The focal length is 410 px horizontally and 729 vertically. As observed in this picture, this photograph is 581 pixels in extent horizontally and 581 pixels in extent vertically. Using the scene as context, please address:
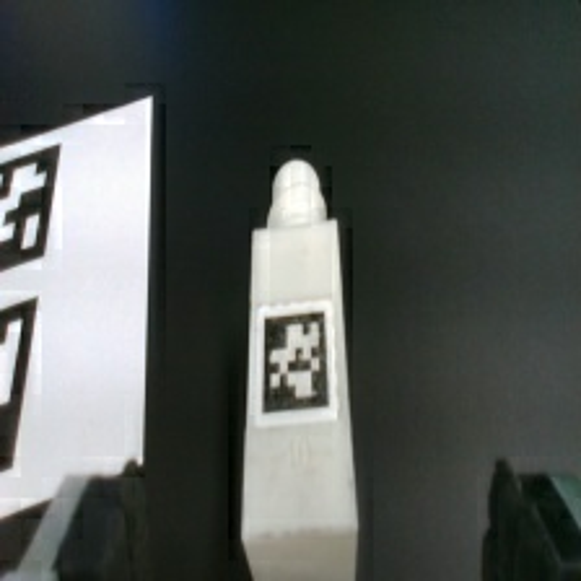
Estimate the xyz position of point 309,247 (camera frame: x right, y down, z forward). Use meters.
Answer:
(0.005, -0.007, 0.141)

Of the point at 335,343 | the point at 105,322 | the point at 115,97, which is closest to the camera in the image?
the point at 335,343

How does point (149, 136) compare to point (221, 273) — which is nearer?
point (221, 273)

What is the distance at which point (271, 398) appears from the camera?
4.71 inches

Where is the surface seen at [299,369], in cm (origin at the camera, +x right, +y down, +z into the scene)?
(0.1, 1.4, 12.3)

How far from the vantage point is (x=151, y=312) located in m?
0.17

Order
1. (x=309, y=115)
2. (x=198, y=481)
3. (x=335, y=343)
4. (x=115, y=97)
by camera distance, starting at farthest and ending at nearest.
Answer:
(x=115, y=97), (x=309, y=115), (x=198, y=481), (x=335, y=343)

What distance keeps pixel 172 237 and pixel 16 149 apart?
0.348 ft

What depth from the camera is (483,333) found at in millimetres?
157

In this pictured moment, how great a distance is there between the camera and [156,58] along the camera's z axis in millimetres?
248

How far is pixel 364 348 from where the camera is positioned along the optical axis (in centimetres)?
16.0

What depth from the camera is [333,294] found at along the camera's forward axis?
132 millimetres

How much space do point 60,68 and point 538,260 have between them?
0.872 ft

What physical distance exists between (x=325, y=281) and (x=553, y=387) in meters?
0.09

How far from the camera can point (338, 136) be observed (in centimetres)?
20.7

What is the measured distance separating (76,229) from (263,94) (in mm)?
102

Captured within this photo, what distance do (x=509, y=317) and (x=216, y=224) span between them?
12.6 cm

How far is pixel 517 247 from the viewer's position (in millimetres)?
171

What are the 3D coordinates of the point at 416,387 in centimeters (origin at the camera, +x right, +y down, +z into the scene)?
(4.5, 2.1, 15.1)

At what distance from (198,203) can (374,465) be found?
0.359 feet

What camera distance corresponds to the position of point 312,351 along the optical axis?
125 millimetres

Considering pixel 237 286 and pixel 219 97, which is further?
pixel 219 97

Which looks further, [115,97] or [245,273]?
[115,97]
